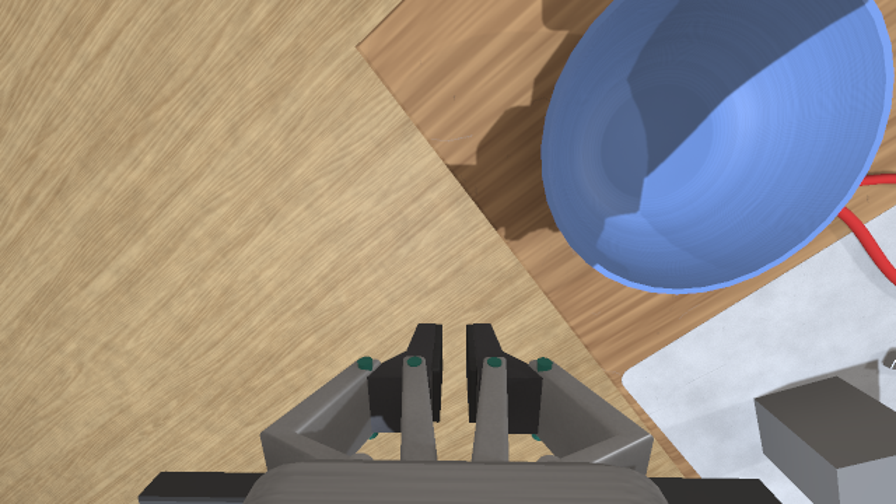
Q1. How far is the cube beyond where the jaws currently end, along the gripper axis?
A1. 4.9 cm

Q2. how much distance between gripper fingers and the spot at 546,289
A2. 11.3 cm

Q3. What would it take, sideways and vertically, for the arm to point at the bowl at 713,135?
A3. Right: 14.7 cm and up: 8.4 cm

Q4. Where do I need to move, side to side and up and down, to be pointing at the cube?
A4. Right: 23.2 cm and down: 9.6 cm

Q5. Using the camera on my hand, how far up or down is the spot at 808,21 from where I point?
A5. Up: 13.0 cm

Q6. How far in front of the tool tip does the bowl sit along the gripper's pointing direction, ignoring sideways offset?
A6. 8.6 cm

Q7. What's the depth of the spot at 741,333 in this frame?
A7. 22.6 cm

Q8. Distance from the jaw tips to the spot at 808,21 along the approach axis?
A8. 5.7 cm

